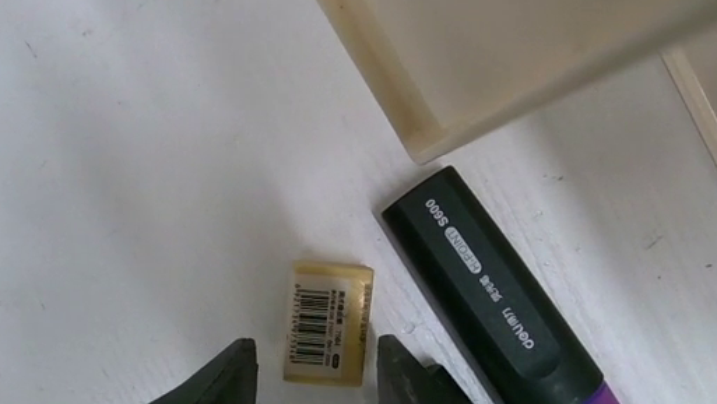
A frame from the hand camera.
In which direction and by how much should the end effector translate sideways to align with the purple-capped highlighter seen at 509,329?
Right by 51 millimeters
